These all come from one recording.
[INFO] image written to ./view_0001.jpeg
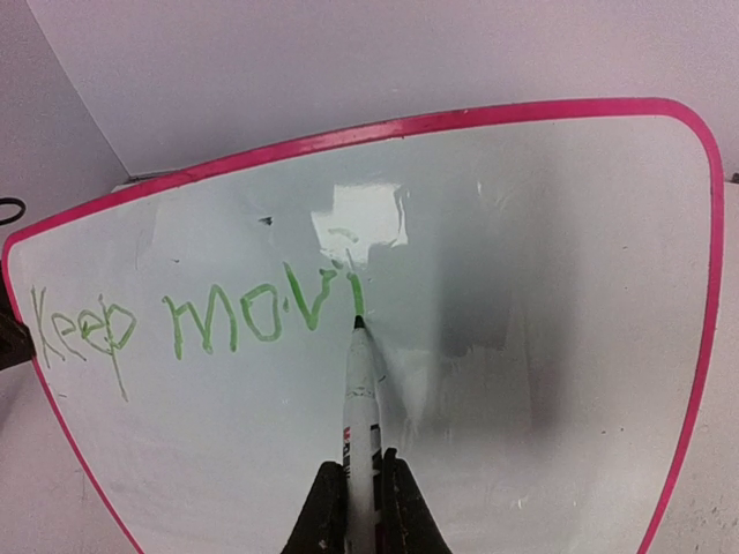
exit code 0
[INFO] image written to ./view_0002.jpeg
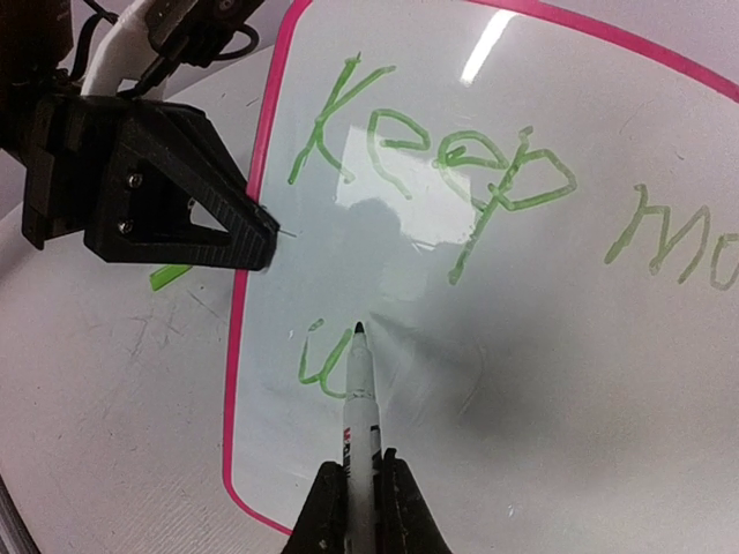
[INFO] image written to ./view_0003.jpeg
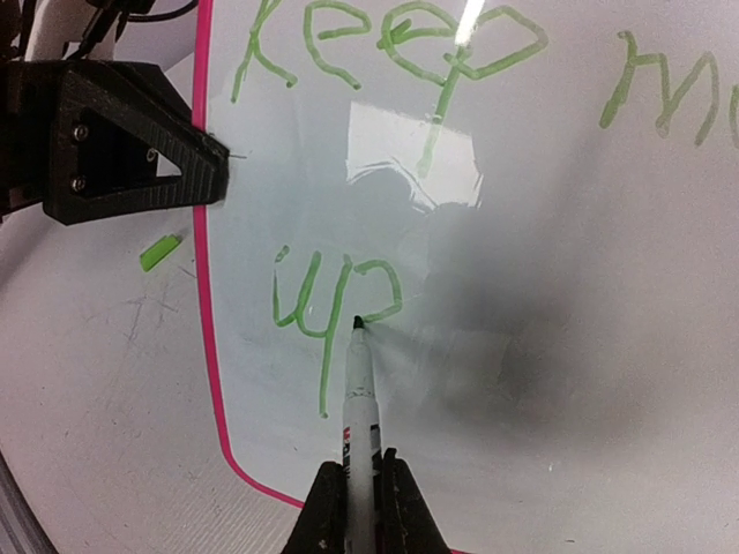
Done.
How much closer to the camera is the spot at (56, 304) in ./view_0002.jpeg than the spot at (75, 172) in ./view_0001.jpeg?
327 mm
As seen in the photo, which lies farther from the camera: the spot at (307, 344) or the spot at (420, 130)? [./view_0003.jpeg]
the spot at (307, 344)
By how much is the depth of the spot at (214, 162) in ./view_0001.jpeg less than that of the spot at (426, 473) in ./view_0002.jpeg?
26 mm
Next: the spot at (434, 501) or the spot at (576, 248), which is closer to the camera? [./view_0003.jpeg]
the spot at (576, 248)
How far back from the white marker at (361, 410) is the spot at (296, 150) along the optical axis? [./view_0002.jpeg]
about 34 mm
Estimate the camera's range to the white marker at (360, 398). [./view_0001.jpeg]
about 110 mm
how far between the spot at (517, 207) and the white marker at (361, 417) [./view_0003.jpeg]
about 71 mm
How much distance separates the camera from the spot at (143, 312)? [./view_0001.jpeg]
about 154 mm
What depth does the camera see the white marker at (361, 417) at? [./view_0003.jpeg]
about 101 mm
